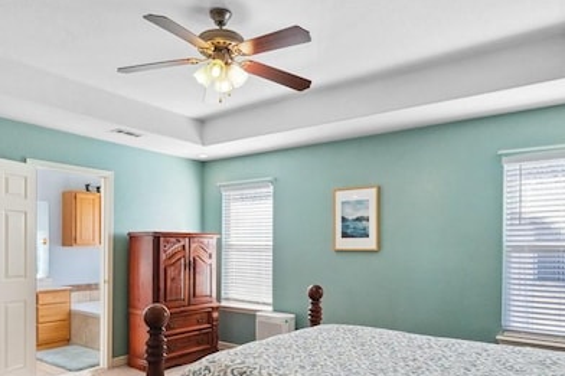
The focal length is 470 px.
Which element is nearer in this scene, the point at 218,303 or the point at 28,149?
the point at 28,149

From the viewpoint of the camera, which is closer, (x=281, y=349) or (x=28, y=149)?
(x=281, y=349)

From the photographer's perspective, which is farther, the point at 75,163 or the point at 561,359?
the point at 75,163

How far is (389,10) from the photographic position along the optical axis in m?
2.92

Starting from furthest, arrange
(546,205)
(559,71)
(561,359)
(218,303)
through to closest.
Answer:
(218,303) > (546,205) > (559,71) > (561,359)

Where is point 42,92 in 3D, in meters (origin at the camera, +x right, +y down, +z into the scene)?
(-1.95, -0.77, 3.75)

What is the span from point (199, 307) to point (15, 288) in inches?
75.3

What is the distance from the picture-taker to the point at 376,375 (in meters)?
2.20

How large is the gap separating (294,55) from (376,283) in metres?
2.40

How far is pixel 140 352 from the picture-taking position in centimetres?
487

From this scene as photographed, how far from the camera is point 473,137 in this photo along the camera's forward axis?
4310 millimetres

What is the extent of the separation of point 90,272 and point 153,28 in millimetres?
5179

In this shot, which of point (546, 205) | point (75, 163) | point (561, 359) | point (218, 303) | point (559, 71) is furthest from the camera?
point (218, 303)

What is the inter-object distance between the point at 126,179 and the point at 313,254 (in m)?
2.25

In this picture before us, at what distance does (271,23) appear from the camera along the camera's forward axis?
3006mm

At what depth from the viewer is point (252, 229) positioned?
5757 mm

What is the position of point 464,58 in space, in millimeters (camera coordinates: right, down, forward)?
(1362, -971, 3685)

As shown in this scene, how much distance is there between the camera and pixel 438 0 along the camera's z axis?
2807mm

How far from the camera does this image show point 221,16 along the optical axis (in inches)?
110

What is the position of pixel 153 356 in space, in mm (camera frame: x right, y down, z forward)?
(-672, 876, 2400)

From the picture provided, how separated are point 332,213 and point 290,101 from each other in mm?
1287

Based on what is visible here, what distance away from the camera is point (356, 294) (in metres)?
4.87

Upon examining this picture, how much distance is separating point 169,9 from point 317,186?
9.40 ft
